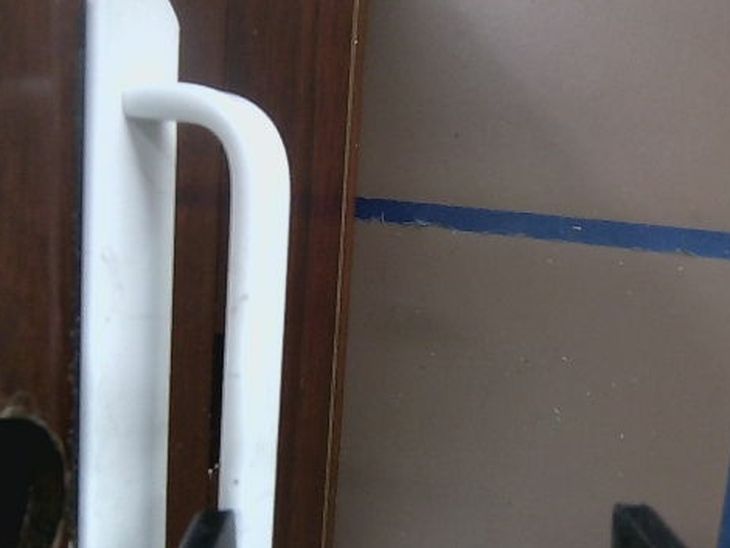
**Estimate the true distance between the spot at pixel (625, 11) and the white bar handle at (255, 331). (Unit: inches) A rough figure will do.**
That's roughly 8 inches.

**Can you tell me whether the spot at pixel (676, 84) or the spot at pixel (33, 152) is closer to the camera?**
Closer: the spot at pixel (33, 152)

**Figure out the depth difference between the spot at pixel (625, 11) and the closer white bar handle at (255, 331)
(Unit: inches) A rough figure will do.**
The spot at pixel (625, 11) is farther by 5 inches.

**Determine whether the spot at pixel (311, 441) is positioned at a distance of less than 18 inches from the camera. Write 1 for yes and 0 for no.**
1

